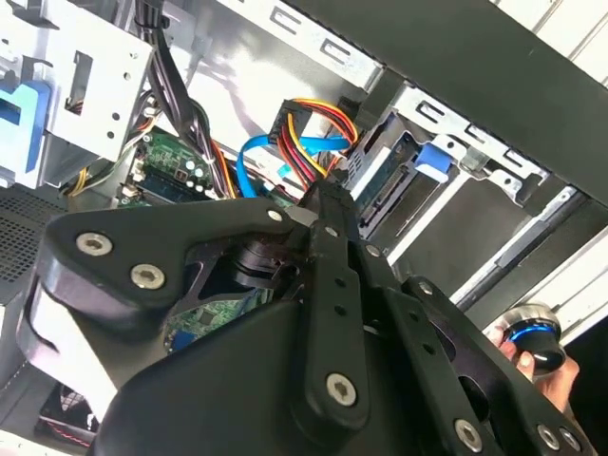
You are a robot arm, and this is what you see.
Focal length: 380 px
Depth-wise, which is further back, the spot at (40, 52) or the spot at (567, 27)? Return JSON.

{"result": "spot at (567, 27)"}

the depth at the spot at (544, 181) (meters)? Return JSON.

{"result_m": 0.173}

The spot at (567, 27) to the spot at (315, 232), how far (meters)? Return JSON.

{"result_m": 0.309}

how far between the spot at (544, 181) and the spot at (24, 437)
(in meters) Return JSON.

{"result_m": 0.433}

